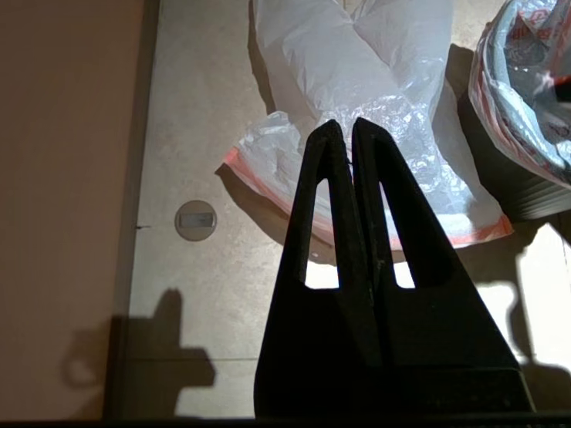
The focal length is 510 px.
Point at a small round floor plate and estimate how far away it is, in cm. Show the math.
Location: (194, 215)
Endpoints: (174, 220), (216, 220)
Apparent size = 216 − 174 = 42 px
Physical size ≈ 6.2 cm
Depth = focal length × physical size / apparent size = 510 × 6.2 / 42 = 75.3 cm
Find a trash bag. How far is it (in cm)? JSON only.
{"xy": [355, 66], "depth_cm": 66.8}
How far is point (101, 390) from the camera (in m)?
0.609
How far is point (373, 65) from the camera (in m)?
0.676
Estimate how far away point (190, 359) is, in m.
0.695
